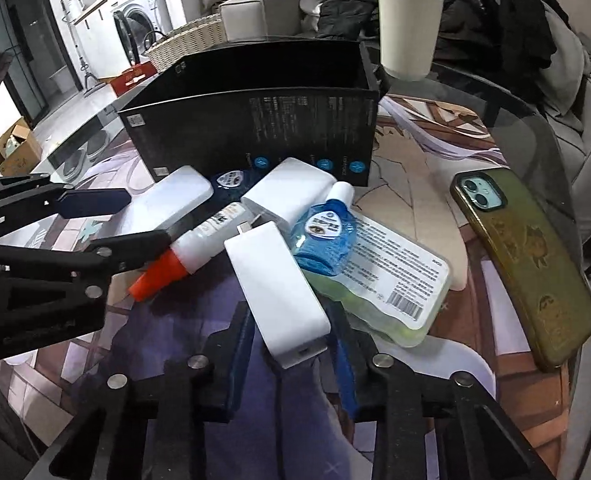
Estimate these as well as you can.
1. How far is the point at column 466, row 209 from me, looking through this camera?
Approx. 162 millimetres.
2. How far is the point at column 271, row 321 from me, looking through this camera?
Approx. 96 millimetres.
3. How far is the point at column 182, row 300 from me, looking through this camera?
Approx. 147 millimetres.
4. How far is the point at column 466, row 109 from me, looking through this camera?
Approx. 254 millimetres.
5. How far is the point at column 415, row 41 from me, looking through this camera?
Approx. 250 millimetres.
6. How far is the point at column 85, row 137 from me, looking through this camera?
Approx. 334 millimetres.
